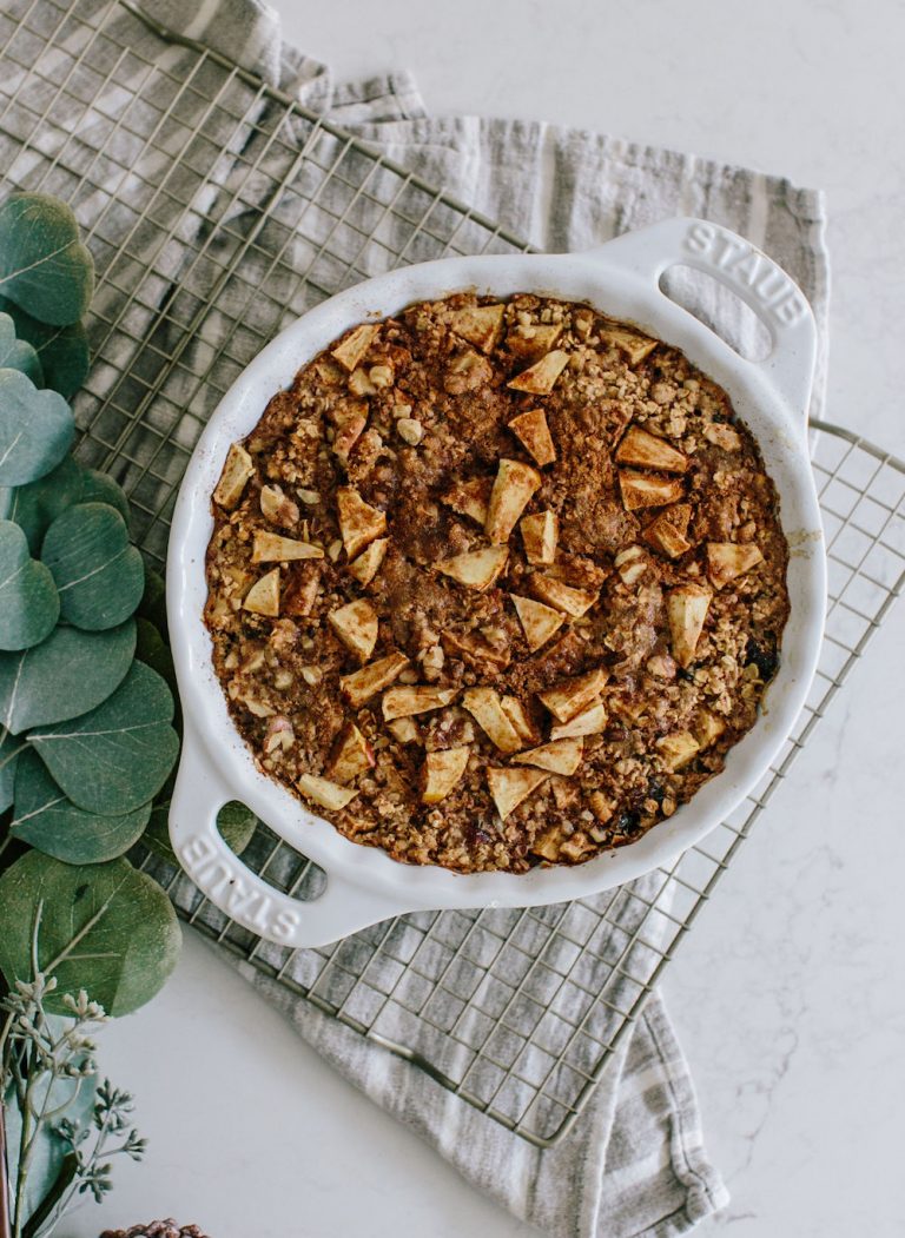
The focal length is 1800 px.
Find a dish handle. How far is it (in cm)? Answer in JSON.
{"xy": [249, 884], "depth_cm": 70.8}
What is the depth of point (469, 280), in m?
0.71
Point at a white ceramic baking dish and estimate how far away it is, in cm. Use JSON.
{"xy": [276, 368], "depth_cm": 71.0}
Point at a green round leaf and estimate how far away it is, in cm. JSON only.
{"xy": [114, 747], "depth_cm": 72.8}
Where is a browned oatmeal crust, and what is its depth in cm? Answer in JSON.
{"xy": [497, 582], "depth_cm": 71.0}
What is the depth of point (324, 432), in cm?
71.6
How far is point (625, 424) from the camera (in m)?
0.71
